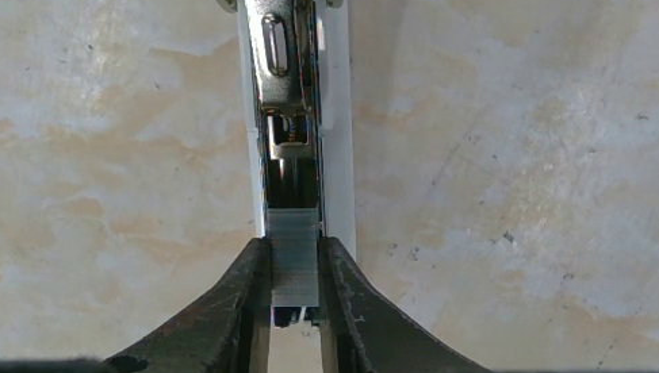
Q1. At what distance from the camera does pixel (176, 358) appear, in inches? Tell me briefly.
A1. In camera coordinates, pixel (176, 358) has a depth of 2.9 inches.

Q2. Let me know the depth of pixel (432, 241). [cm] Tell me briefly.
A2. Looking through the camera, pixel (432, 241) is about 18.0 centimetres away.

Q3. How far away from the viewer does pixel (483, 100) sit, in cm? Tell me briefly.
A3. Pixel (483, 100) is at a depth of 16.6 centimetres.

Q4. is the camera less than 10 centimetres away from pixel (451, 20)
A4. nope

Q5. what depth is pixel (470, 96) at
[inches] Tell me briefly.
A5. The estimated depth of pixel (470, 96) from the camera is 6.5 inches.

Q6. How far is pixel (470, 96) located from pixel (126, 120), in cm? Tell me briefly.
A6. The actual distance between pixel (470, 96) and pixel (126, 120) is close to 10.3 centimetres.

